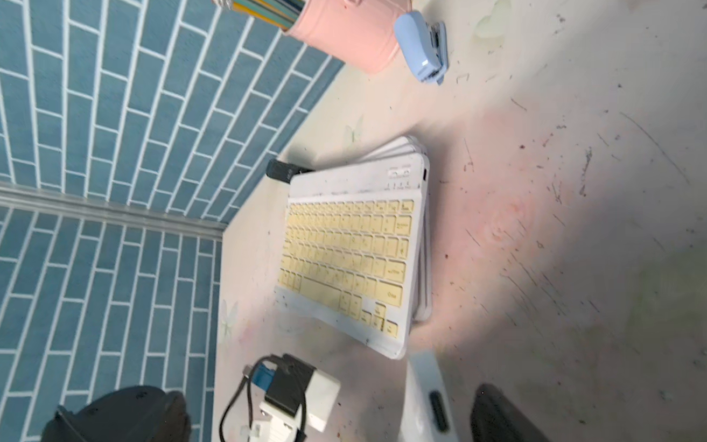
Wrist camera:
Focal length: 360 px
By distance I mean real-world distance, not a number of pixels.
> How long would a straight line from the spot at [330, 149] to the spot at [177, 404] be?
roughly 422 mm
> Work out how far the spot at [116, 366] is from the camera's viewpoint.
roughly 675 mm
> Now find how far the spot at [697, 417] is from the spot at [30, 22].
roughly 680 mm
